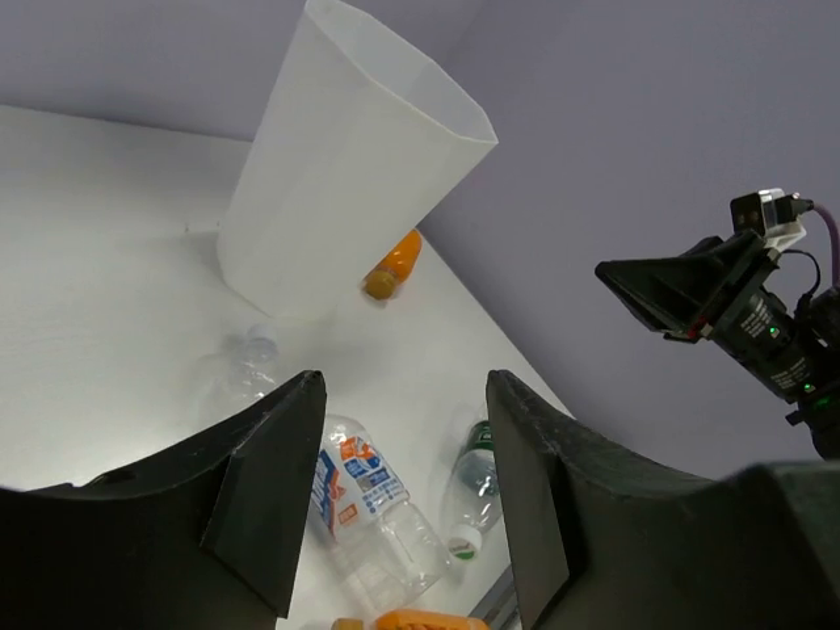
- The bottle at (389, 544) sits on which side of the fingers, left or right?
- left
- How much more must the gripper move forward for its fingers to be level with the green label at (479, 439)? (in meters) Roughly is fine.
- 0.18 meters
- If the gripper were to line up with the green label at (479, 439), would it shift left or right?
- right
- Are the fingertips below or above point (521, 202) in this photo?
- below
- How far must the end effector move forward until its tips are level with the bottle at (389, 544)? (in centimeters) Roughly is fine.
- 4 centimeters
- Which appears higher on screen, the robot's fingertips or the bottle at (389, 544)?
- the robot's fingertips
